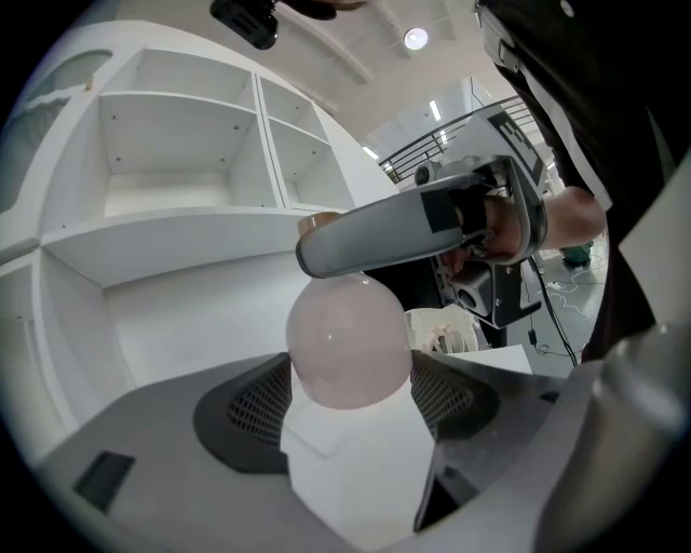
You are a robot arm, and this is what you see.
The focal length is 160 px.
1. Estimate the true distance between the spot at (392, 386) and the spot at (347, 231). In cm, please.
8.2
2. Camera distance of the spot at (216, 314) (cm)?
35.9
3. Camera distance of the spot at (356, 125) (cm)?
398.5
